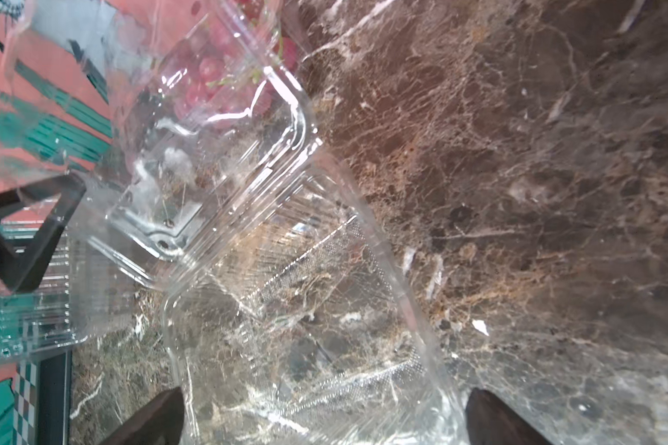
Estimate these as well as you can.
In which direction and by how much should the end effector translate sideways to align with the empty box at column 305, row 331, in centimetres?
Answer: 1.3 centimetres to the left
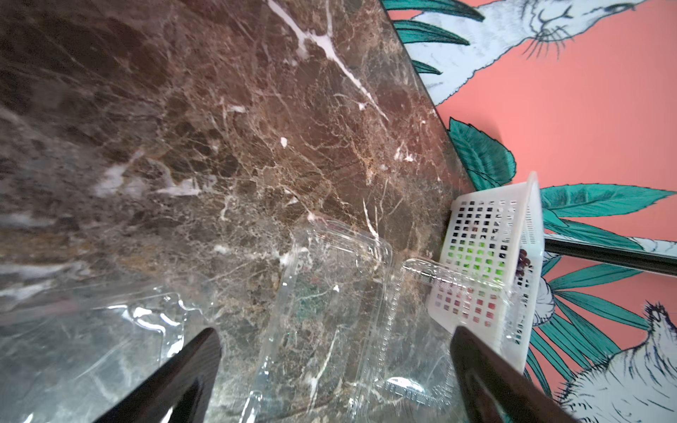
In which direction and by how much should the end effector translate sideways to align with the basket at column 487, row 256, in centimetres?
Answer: 21.1 centimetres to the right
